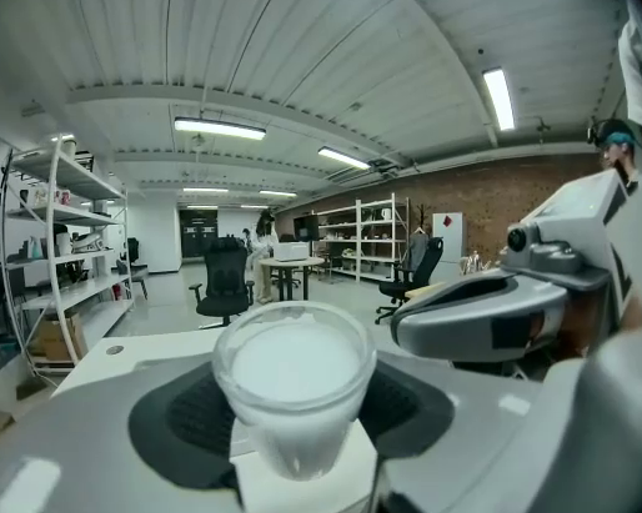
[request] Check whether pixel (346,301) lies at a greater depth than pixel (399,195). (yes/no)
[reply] No
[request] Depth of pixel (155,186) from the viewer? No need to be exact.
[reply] 303 cm
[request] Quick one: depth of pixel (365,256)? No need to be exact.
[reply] 350 cm
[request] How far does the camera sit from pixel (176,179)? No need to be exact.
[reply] 315 cm
